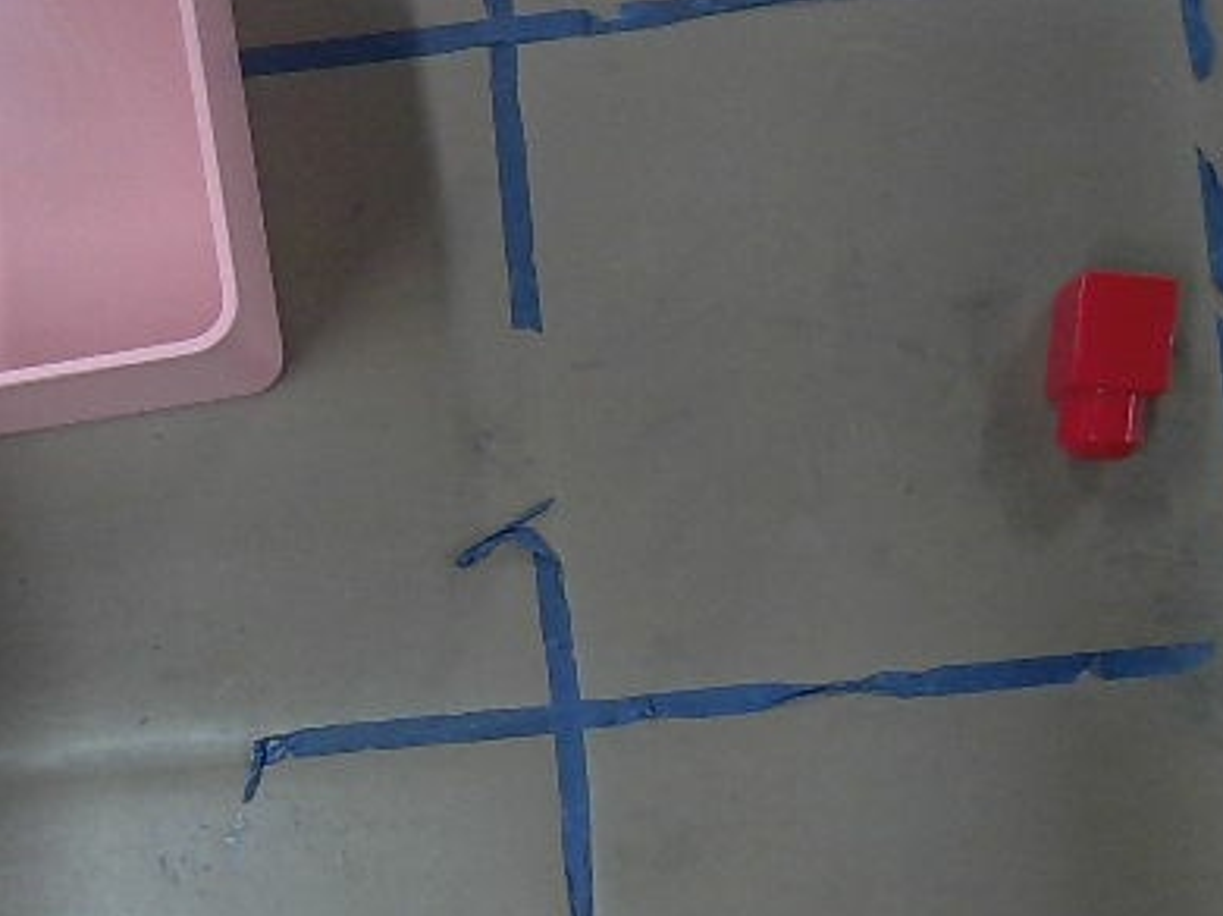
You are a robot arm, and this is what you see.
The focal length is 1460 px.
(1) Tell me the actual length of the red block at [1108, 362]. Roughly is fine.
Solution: Roughly 6 cm
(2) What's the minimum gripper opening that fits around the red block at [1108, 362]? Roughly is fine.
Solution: Roughly 4 cm
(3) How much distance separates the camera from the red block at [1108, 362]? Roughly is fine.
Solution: Roughly 46 cm
